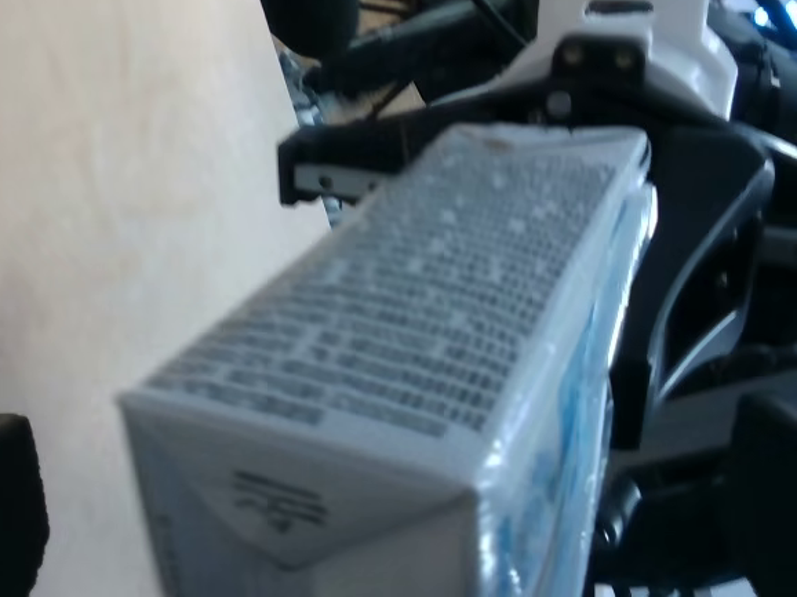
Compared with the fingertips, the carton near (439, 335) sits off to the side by 0.5cm right.
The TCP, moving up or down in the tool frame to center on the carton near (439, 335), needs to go 3.1cm up.
